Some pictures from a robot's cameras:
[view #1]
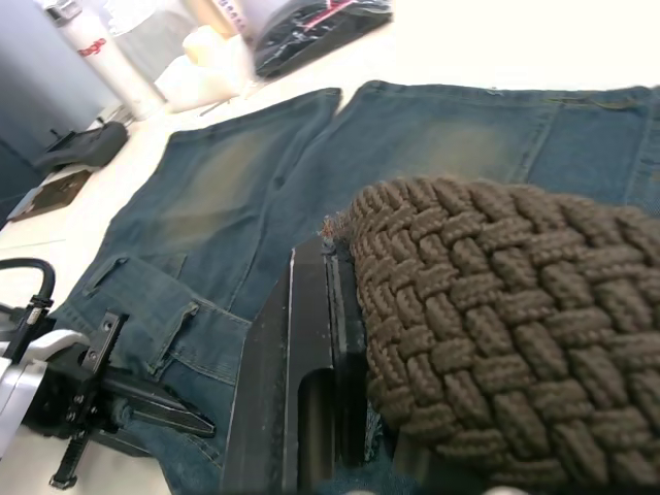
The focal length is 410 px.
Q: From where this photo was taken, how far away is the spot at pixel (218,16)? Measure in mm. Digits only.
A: 630
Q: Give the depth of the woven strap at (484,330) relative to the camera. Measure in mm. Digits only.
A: 55
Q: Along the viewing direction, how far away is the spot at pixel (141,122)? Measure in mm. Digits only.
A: 789
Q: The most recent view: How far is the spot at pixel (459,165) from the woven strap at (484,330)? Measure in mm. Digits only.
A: 267
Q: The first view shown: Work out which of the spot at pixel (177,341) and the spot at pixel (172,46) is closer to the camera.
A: spot at pixel (177,341)
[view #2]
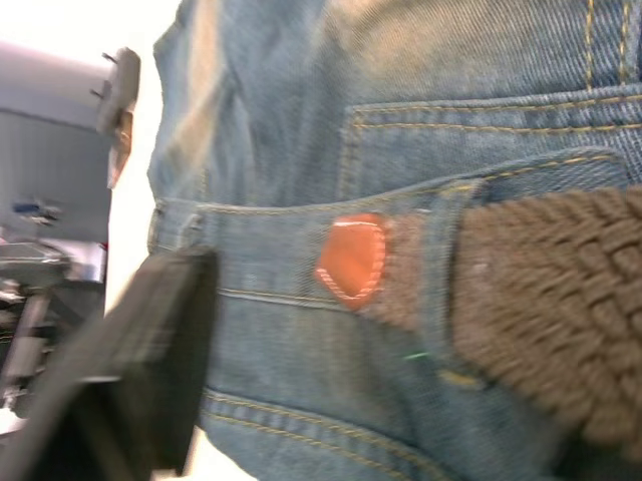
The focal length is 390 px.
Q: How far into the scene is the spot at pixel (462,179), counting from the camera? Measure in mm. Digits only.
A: 112
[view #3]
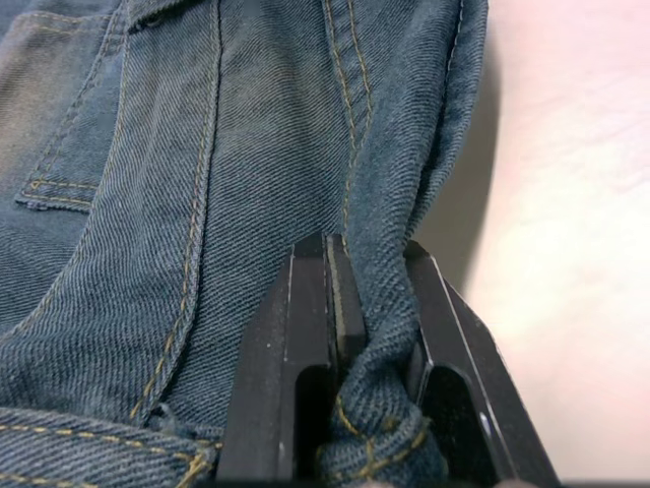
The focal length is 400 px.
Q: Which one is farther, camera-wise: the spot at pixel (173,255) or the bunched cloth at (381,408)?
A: spot at pixel (173,255)
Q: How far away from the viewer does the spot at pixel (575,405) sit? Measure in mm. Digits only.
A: 79
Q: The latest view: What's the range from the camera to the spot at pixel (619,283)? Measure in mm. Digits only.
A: 87
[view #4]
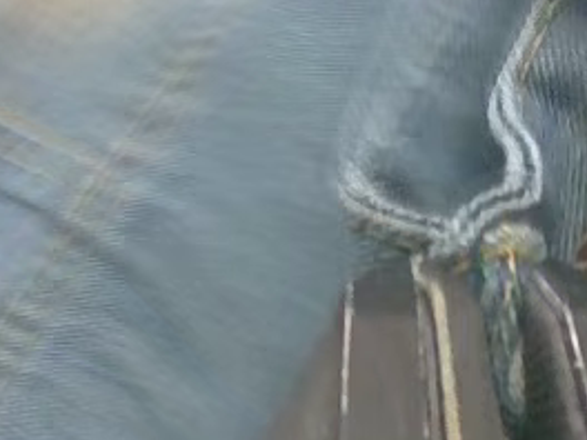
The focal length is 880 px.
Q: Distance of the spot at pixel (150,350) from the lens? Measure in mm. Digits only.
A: 157
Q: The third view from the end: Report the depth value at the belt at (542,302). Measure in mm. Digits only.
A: 85
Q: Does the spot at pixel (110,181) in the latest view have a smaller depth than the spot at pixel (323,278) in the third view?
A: no
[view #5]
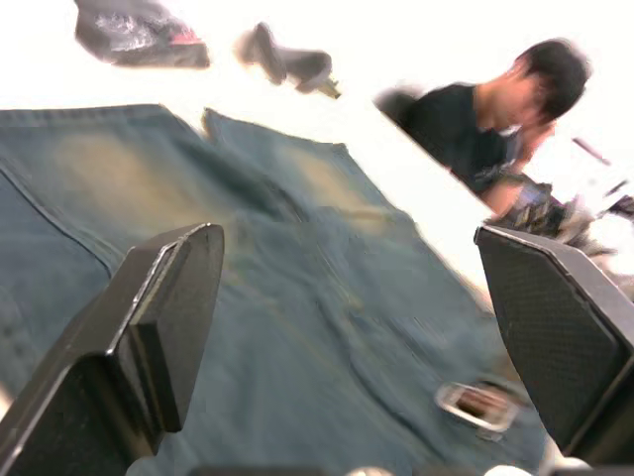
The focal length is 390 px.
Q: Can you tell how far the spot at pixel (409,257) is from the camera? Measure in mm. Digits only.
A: 481
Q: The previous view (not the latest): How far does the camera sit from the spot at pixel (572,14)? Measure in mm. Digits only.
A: 126
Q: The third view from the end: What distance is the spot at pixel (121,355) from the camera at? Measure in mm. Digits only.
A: 87
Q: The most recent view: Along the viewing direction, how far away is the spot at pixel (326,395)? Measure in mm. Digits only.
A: 269
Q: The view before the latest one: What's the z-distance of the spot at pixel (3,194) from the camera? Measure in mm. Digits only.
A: 195
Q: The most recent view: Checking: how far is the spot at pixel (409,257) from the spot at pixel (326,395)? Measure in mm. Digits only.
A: 253
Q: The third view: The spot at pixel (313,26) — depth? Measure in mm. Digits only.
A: 132
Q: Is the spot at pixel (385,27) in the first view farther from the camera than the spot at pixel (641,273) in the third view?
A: yes
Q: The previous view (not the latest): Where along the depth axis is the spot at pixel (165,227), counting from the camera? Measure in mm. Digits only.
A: 169
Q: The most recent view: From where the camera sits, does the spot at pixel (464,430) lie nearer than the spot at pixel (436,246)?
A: yes
